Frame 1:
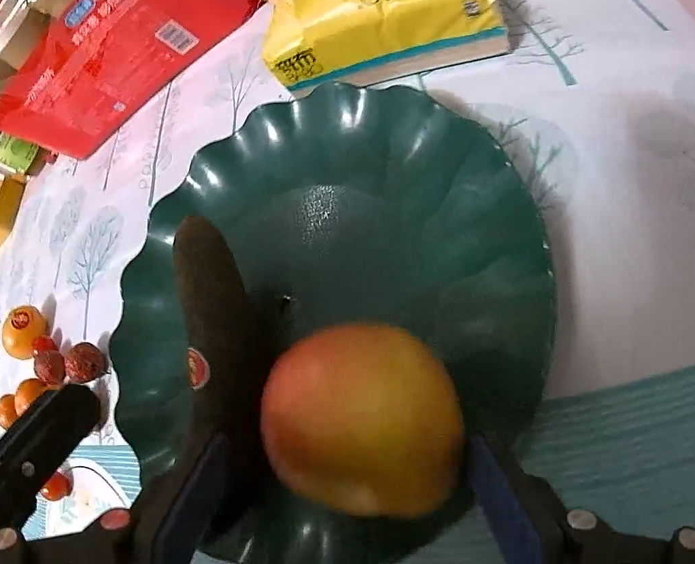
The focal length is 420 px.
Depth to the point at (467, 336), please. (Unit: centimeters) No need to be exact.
15
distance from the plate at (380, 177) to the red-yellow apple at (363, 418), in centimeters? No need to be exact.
13
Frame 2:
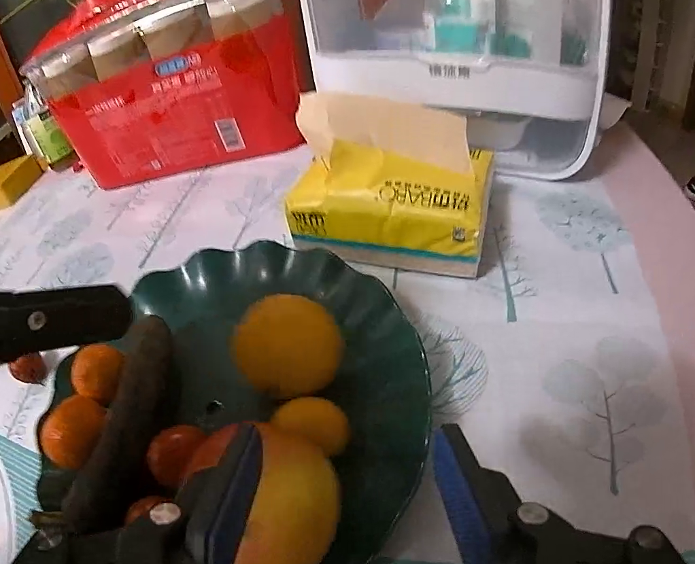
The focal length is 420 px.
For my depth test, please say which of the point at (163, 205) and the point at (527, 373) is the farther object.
point at (163, 205)
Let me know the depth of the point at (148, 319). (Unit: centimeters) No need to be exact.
24
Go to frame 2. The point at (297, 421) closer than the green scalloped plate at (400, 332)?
Yes
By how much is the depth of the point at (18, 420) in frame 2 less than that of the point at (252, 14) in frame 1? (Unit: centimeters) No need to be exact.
10
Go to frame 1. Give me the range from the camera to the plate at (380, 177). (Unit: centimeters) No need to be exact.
20
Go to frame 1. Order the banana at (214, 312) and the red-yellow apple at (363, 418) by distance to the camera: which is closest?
red-yellow apple
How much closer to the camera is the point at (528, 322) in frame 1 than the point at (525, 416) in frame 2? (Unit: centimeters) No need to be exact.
7
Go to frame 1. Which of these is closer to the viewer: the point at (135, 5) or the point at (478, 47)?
point at (478, 47)
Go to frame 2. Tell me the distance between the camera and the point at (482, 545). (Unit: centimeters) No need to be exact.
7
